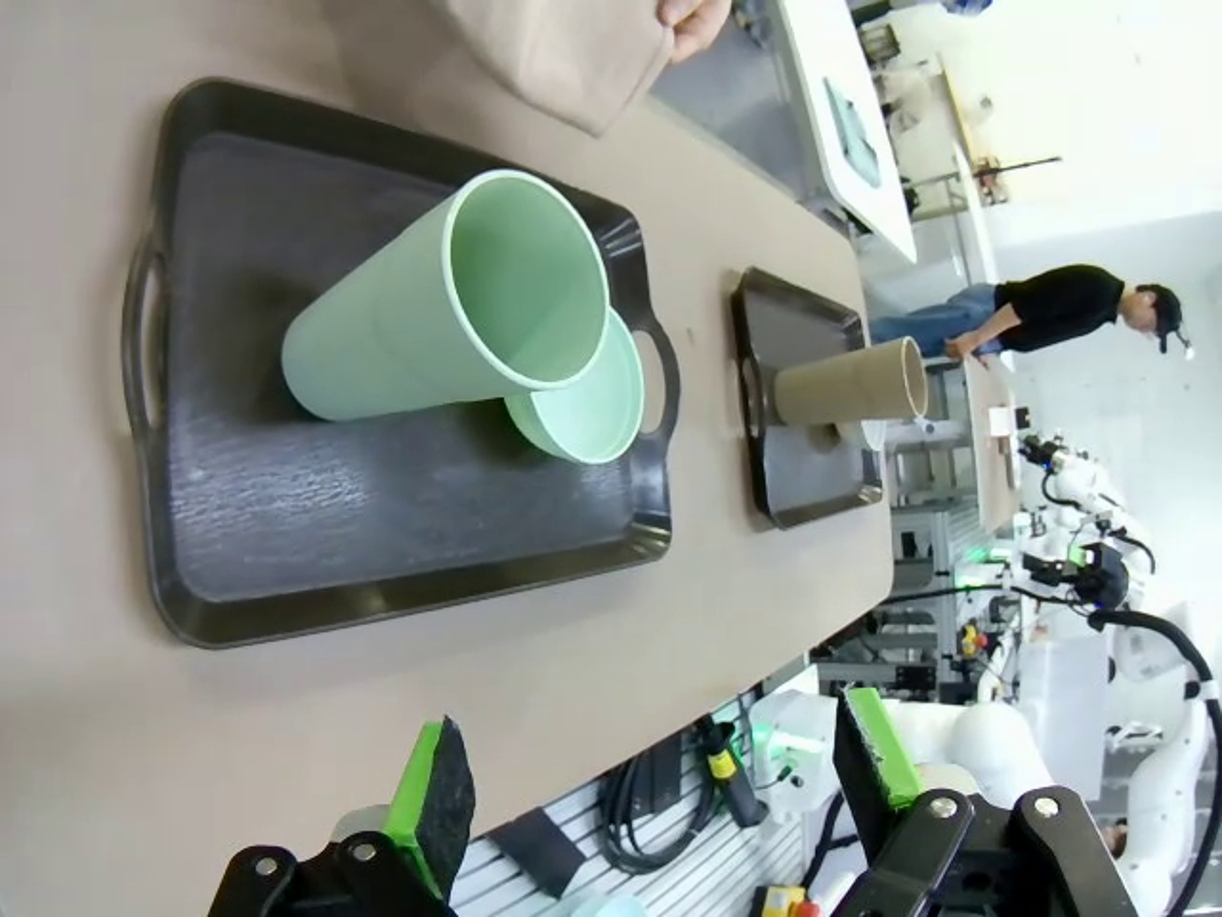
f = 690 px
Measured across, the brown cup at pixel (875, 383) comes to 69 millimeters.
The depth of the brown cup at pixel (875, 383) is 678 millimeters.
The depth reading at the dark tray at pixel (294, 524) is 334 millimeters.
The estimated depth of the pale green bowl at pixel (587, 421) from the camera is 464 millimeters.
